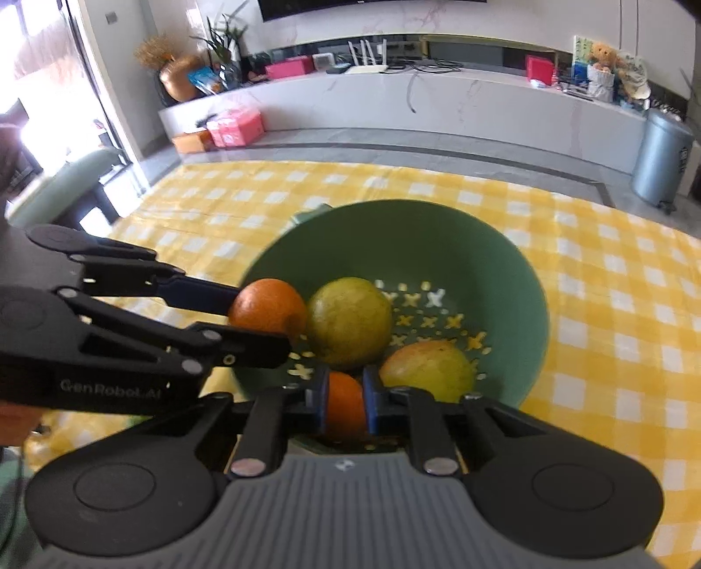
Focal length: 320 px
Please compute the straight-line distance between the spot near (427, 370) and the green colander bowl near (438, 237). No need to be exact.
~117 millimeters
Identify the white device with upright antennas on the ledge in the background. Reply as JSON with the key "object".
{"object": "Wi-Fi router"}
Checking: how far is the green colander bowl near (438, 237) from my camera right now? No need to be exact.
250 millimeters, roughly.
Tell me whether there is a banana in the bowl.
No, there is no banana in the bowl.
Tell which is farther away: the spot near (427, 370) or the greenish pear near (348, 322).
The greenish pear, I'd say.
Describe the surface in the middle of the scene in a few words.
A table with a yellow-and-white checked tablecloth
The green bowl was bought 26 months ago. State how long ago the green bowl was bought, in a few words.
26 months ago
